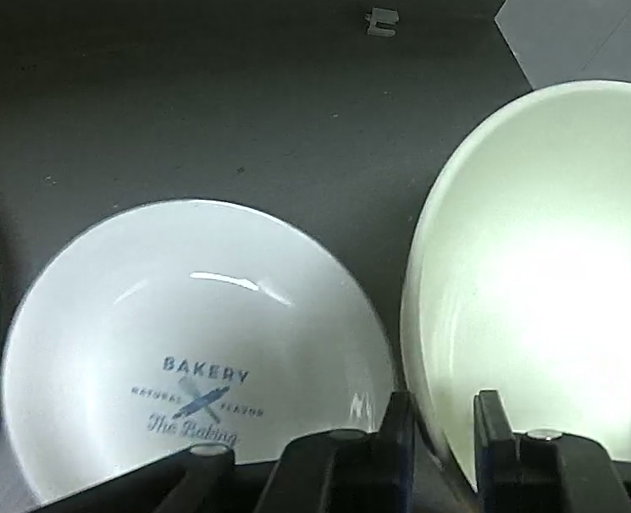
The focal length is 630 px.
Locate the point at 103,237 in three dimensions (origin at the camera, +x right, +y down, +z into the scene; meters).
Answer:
(-0.095, -0.008, 0.271)

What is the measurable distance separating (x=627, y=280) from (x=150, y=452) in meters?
0.20

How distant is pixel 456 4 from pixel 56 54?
0.27m

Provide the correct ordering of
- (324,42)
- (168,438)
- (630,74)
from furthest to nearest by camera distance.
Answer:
1. (630,74)
2. (324,42)
3. (168,438)

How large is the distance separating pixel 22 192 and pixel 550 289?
0.26 meters

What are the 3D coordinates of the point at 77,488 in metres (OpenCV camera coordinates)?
(-0.100, 0.092, 0.232)

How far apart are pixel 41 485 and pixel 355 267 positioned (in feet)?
0.61

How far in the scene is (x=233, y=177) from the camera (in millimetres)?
333

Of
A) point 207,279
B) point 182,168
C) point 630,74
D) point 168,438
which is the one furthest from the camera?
point 630,74

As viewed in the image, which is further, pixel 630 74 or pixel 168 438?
pixel 630 74

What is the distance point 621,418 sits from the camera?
0.19 metres

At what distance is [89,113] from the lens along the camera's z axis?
13.07 inches

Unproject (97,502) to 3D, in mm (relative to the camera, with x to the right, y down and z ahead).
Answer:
(-33, 34, 82)

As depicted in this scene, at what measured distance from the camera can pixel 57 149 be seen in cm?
31.8

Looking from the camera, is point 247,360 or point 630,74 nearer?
point 247,360

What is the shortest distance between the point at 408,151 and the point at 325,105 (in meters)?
0.06

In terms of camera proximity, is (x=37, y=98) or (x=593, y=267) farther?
(x=37, y=98)

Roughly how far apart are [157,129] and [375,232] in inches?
5.25

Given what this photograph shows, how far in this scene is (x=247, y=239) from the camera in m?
0.29

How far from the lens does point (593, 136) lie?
17.4 cm

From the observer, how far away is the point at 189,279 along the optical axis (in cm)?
28.7

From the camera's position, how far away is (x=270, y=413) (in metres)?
0.28

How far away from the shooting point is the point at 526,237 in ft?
0.63
